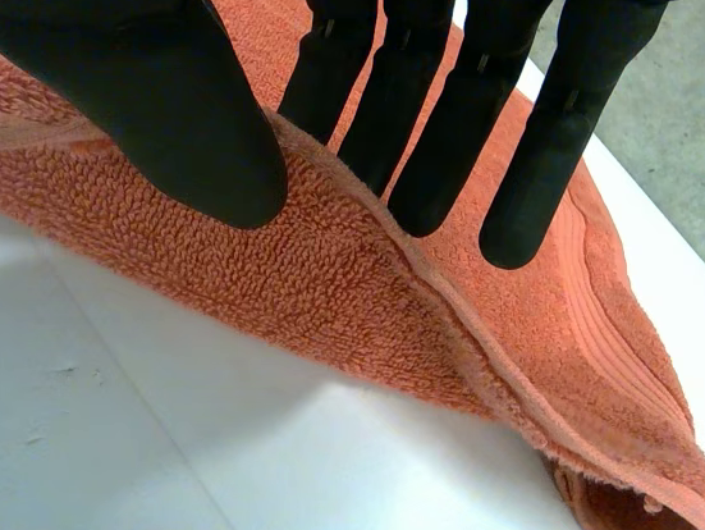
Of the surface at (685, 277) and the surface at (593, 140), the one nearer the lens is the surface at (685, 277).
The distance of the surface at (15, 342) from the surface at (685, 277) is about 48.6 cm.
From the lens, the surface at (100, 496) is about 10.6 cm away.
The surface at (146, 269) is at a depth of 12.2 cm.
